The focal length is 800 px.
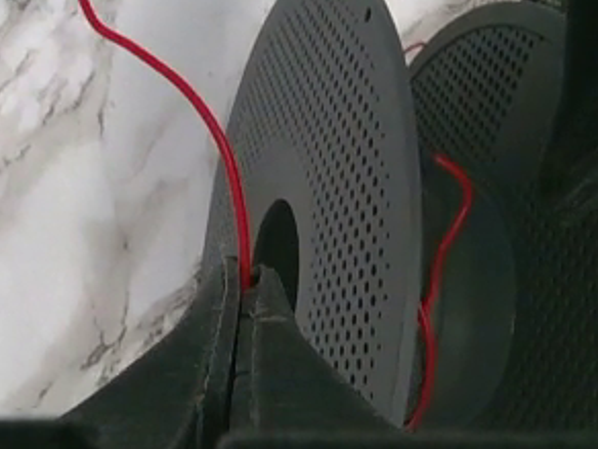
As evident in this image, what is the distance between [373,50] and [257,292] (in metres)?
0.074

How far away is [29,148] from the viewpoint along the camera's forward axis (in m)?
0.321

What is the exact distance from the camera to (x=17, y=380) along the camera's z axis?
1.092ft

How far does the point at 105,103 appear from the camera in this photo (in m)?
0.327

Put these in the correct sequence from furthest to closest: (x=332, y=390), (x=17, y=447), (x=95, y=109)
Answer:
1. (x=95, y=109)
2. (x=332, y=390)
3. (x=17, y=447)

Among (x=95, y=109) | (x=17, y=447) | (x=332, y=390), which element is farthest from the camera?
(x=95, y=109)

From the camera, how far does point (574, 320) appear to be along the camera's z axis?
0.685 feet

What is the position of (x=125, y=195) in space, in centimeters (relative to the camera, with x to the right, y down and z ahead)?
(-7.3, -1.2, 33.5)

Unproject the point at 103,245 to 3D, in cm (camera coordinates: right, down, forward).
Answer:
(-8.2, 0.8, 33.5)

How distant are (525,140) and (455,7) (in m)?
0.149

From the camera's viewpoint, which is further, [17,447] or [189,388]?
[189,388]

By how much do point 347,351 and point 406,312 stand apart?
21 millimetres

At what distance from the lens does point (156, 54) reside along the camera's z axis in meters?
0.330

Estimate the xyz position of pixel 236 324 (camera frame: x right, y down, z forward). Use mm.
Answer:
(-9, 14, 114)

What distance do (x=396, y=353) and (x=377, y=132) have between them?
4.8 centimetres

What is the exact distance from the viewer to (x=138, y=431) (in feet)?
0.253

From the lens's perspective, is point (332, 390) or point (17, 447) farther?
point (332, 390)

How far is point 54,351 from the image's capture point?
0.336 metres

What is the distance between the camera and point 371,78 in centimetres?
17.9

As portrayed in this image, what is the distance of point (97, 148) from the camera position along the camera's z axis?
0.329 m

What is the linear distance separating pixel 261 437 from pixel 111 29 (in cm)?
31.1

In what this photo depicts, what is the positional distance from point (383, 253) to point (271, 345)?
0.064m
